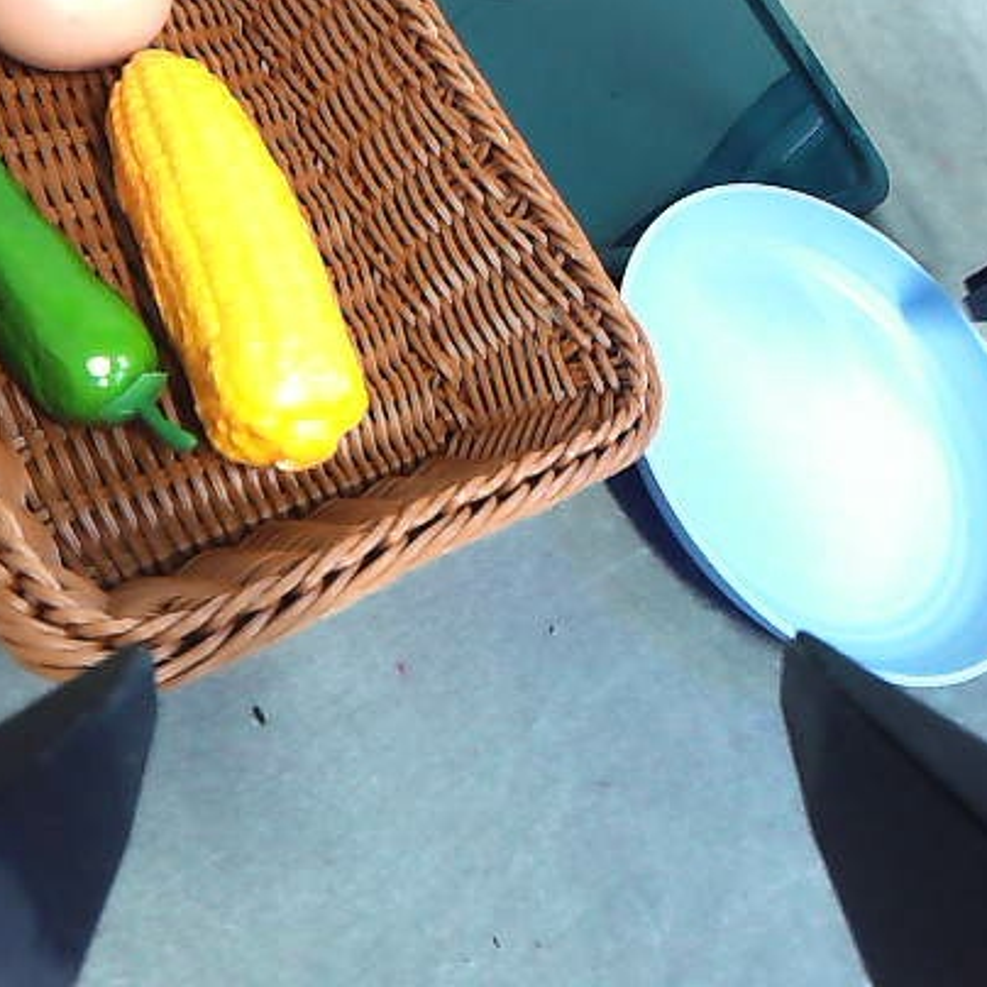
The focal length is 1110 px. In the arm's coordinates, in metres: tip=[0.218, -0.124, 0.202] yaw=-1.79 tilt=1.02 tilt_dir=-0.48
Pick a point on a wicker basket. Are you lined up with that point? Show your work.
Wicker basket: pixel (94, 541)
Where the gripper would land if it went straight down: (181, 940)
Gap right in the image ≈ -0.039 m
Gap up in the image ≈ 0.089 m
Image right, in the arm's axes = (cos(yaw), sin(yaw)) = (cos(-1.79), sin(-1.79)) = (-0.217, -0.976)
Image up, in the arm's axes = (-sin(yaw), cos(yaw)) = (0.976, -0.217)
Move = gap right · image right + gap up · image up = -0.039 · (-0.217, -0.976) + 0.089 · (0.976, -0.217) = (0.095, 0.019) m
Target = tip + move = (0.218, -0.124) + (0.095, 0.019) = (0.313, -0.105) m
Distance to move = √(0.095² + 0.019²) = 0.097 m
Lined up (within 0.02 m)? 0.097 ≥ 0.02, so no
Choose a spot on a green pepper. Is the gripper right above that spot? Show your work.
Green pepper: pixel (59, 328)
Where the gripper would land if it went straight down: (181, 940)
Gap right in the image ≈ -0.058 m
Gap up in the image ≈ 0.126 m
Image right, in the arm's axes = (cos(yaw), sin(yaw)) = (cos(-1.79), sin(-1.79)) = (-0.217, -0.976)
Image up, in the arm's axes = (-sin(yaw), cos(yaw)) = (0.976, -0.217)
Move = gap right · image right + gap up · image up = -0.058 · (-0.217, -0.976) + 0.126 · (0.976, -0.217) = (0.136, 0.029) m
Target = tip + move = (0.218, -0.124) + (0.136, 0.029) = (0.354, -0.095) m
Distance to move = √(0.136² + 0.029²) = 0.139 m
Lined up (within 0.02 m)? 0.139 ≥ 0.02, so no
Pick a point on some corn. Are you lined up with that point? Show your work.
Corn: pixel (240, 279)
Where the gripper would land if it went straight down: (181, 940)
Gap right in the image ≈ -0.018 m, after correcting for the viewing angle (in raw pixels, the point is right of the landing spot)
Gap up in the image ≈ 0.144 m
Image right, in the arm's axes = (cos(yaw), sin(yaw)) = (cos(-1.79), sin(-1.79)) = (-0.217, -0.976)
Image up, in the arm's axes = (-sin(yaw), cos(yaw)) = (0.976, -0.217)
Move = gap right · image right + gap up · image up = -0.018 · (-0.217, -0.976) + 0.144 · (0.976, -0.217) = (0.144, -0.014) m
Target = tip + move = (0.218, -0.124) + (0.144, -0.014) = (0.362, -0.138) m
Distance to move = √(0.144² + (-0.014)²) = 0.145 m
Lined up (within 0.02 m)? 0.145 ≥ 0.02, so no
